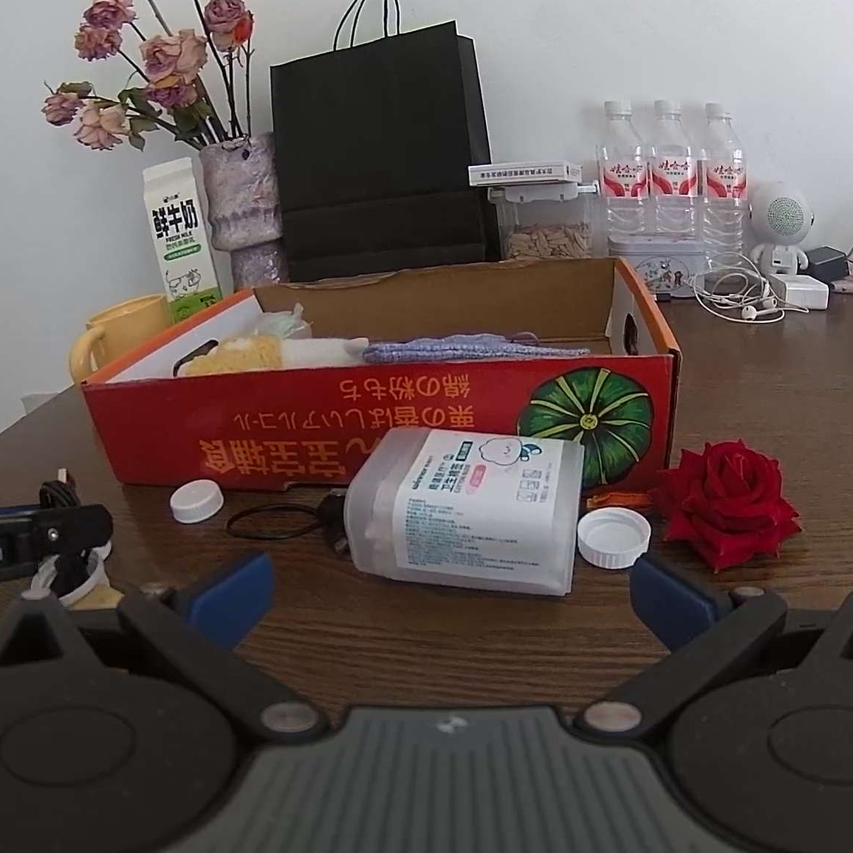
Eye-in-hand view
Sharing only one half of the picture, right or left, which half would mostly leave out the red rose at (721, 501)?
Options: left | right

left

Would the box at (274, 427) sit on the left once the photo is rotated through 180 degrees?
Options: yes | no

no

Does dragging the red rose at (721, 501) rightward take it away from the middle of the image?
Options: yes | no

yes

